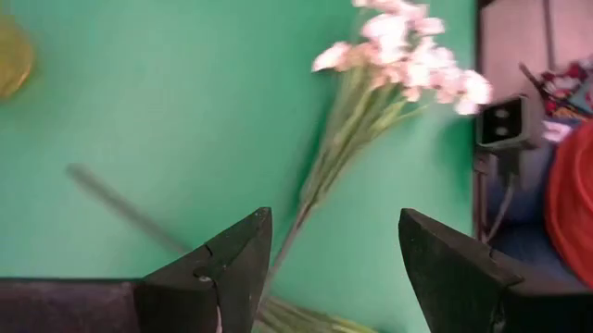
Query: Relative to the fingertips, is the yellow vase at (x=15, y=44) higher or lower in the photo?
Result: higher
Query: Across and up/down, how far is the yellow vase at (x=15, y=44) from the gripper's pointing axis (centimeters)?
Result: 16.8cm to the left / 6.4cm up
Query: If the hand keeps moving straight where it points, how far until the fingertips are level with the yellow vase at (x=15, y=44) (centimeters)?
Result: 8.2cm
